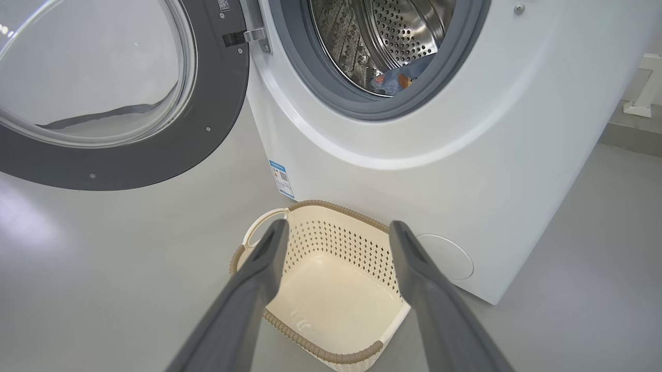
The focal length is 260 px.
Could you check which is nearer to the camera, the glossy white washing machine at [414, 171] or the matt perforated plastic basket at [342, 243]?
The glossy white washing machine
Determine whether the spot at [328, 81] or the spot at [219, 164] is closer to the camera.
The spot at [328, 81]
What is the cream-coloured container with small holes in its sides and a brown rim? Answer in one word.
Basket
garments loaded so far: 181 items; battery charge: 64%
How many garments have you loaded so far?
I have loaded 181 garments so far.
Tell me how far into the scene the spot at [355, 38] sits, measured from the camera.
55.7 cm
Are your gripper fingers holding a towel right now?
No, they're empty.
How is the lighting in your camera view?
The scene is brightly lit, with some glare on the floor at the left.
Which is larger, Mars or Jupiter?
Jupiter is larger.
